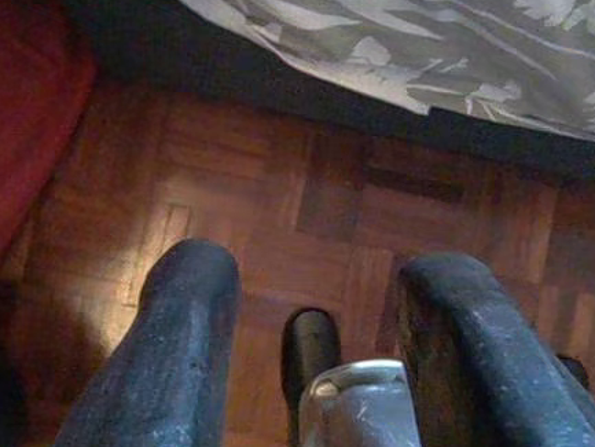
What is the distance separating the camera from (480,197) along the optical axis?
0.702 meters

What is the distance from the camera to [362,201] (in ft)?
2.245

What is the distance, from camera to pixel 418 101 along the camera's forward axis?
49.9 centimetres

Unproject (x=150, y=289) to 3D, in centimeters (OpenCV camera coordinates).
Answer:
(-2.2, 1.0, 8.1)

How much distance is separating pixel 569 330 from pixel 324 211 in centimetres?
34.9

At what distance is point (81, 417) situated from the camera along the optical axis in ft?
0.195

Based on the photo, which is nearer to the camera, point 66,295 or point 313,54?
point 313,54

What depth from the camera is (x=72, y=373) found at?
62.5 cm

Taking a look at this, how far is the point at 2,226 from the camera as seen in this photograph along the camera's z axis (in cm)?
56.8

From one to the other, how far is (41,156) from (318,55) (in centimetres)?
32.0

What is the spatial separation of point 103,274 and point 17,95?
22.6 cm

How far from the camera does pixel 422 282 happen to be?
0.090m

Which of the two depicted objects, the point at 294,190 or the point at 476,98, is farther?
the point at 294,190

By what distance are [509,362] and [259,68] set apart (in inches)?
18.90

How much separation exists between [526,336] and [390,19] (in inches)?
14.57

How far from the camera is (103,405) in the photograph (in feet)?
0.192

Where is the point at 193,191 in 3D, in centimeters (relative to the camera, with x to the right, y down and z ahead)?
(-12.5, -3.7, 65.9)

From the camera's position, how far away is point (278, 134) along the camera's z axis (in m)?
0.675

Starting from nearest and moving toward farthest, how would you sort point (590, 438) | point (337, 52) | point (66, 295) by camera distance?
1. point (590, 438)
2. point (337, 52)
3. point (66, 295)

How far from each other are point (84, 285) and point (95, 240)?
0.054 meters

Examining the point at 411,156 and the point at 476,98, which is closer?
the point at 476,98

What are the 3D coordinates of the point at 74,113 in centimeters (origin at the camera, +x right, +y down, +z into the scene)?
(-24.7, -12.1, 60.7)

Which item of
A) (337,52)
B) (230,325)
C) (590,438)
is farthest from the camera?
(337,52)
